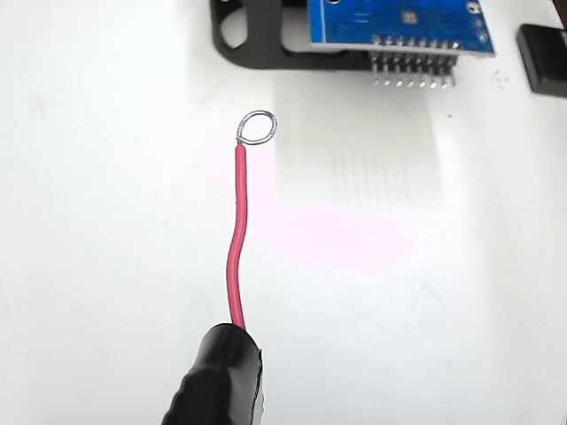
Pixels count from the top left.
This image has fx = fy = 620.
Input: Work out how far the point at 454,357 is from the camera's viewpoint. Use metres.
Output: roughly 0.282m
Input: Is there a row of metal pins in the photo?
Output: Yes, metal pins stick out near the top of the photo.
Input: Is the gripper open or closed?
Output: I can't tell, because no pair of separate jaws can be made out in the photo.
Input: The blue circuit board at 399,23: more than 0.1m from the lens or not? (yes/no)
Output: yes
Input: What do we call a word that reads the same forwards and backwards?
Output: It is called a palindrome.
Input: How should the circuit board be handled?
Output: Hold it gently by its edges.
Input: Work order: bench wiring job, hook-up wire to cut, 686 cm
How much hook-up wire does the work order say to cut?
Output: The work order says to cut 686 cm of hook-up wire.
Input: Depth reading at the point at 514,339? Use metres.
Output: roughly 0.287m
